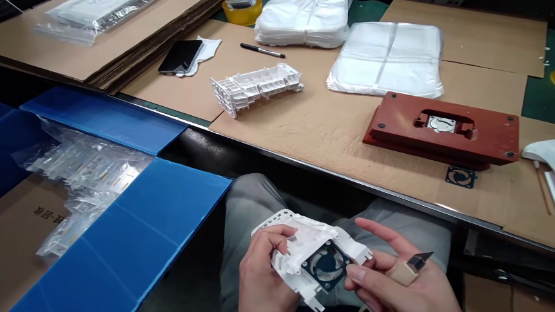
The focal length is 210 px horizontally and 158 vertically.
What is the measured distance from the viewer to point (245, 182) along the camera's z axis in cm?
56.6

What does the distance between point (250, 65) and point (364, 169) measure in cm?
41.7

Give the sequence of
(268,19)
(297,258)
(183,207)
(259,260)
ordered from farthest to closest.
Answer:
(268,19)
(183,207)
(259,260)
(297,258)

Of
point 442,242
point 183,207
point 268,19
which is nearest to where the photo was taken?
point 183,207

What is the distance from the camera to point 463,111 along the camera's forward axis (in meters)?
0.32

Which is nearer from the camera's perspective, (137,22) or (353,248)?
(353,248)

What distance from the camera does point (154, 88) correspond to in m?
0.50

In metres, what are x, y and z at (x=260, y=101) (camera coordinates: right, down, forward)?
(-0.035, -0.155, 0.446)

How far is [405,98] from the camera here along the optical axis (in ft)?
1.14

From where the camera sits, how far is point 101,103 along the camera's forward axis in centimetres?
55.9

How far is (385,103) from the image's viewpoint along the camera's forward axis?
0.35 metres

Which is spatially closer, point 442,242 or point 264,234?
point 264,234

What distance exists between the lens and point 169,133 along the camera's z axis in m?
0.49

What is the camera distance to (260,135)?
16.11 inches

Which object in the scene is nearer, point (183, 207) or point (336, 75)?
point (183, 207)

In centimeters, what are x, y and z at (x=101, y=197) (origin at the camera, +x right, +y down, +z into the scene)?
(-43.1, 13.6, 53.9)

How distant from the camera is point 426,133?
0.31m

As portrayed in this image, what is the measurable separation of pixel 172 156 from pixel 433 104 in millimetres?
1213

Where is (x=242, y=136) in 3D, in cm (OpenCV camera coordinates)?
(-6.8, -5.2, 41.2)

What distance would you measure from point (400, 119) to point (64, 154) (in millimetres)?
855

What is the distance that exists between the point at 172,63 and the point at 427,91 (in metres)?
0.58

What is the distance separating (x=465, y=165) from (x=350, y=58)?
1.233 feet

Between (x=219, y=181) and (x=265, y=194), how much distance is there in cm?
22.8
